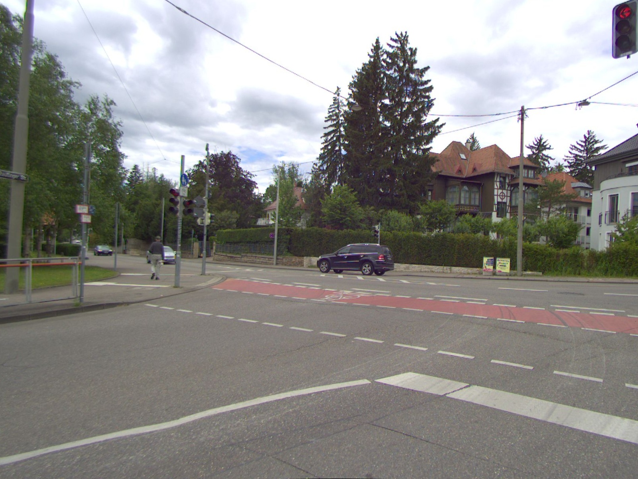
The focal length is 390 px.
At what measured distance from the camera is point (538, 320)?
7331 millimetres

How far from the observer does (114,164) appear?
20.9 metres

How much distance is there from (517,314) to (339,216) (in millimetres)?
26925

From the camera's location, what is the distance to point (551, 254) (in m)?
24.0

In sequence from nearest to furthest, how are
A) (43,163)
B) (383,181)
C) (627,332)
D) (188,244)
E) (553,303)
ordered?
(627,332) → (553,303) → (43,163) → (383,181) → (188,244)

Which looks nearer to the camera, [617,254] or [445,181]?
[617,254]

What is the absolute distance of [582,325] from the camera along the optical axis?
22.6ft

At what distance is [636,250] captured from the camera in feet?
73.8

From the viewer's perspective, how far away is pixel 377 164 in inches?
1594

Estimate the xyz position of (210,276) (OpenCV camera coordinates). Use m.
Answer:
(-4.43, 1.46, 16.32)

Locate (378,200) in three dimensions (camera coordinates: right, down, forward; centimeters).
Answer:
(639, -402, 4168)

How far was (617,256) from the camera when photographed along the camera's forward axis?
74.0ft

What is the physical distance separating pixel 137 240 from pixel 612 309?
80538 mm

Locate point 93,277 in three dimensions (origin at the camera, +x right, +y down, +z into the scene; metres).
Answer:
(-8.07, 1.31, 14.56)

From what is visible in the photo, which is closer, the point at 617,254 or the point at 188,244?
the point at 617,254

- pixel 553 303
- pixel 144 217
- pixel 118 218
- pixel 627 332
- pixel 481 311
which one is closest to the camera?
pixel 627 332

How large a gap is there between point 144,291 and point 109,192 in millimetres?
13572

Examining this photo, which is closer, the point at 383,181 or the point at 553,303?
the point at 553,303

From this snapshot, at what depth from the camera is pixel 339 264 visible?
24.6 metres

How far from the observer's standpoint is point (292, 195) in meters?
60.3

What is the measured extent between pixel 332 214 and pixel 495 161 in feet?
94.4

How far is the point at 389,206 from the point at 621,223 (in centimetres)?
2036

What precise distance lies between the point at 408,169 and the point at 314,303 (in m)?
33.9
